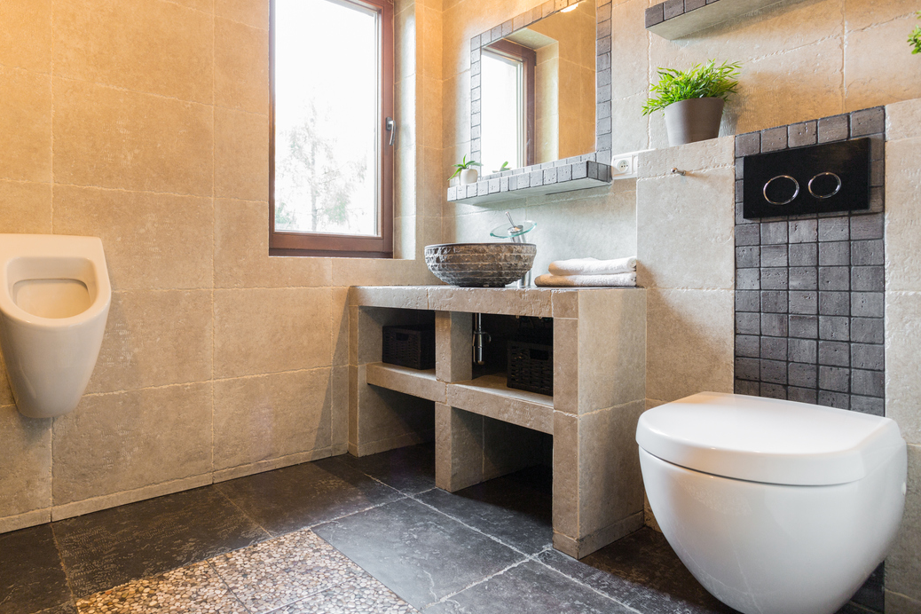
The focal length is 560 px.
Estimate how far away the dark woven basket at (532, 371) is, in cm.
182.3
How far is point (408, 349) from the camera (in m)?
2.316
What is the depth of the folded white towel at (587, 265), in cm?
185.6
